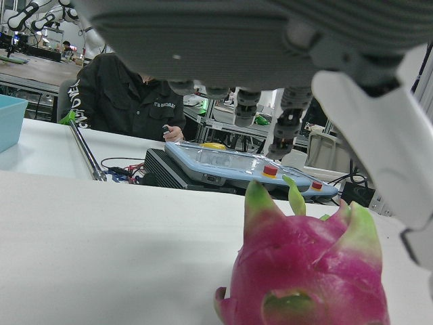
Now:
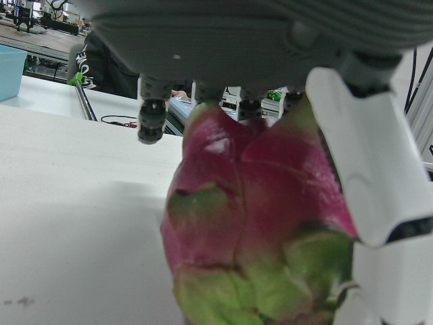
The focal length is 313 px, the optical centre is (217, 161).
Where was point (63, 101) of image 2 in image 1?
[61, 145]
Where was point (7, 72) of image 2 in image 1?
[9, 123]
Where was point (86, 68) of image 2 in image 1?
[78, 101]
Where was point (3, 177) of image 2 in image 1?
[50, 266]
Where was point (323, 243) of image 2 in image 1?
out of view
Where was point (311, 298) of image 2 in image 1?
out of view
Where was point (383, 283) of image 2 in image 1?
out of view
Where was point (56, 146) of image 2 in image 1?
[84, 220]
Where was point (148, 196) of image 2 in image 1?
[177, 269]
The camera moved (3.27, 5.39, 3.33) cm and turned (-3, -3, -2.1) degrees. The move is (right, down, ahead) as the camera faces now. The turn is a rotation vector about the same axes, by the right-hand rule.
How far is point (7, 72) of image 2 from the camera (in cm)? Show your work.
Same point in image 1: (9, 123)
Lens distortion: small
With the camera's turn undone = (9, 123) rotated by (3, 3, 2.1) degrees = (32, 101)
Parallax in y = 101 - 72 = 29 px
Pixels from centre = 101 - 161 = -60 px
Depth = (focal length * move down - pixels from centre * move ahead) / parallax = (313 * 5.39 - (-60) * 3.33) / 29 = (1687.07 - (-199.8)) / 29 = 1886.87 / 29 = 65.1 cm
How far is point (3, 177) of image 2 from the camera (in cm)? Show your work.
Same point in image 1: (50, 266)
Lens distortion: small
With the camera's turn undone = (50, 266) rotated by (3, 3, 2.1) degrees = (70, 240)
Parallax in x = 70 - 3 = 67 px
Pixels from centre = 70 - 217 = -147 px
Depth = (focal length * move right - pixels from centre * move ahead) / parallax = (313 * 3.27 - (-147) * 3.33) / 67 = (1023.51 - (-489.51)) / 67 = 1513.02 / 67 = 22.6 cm
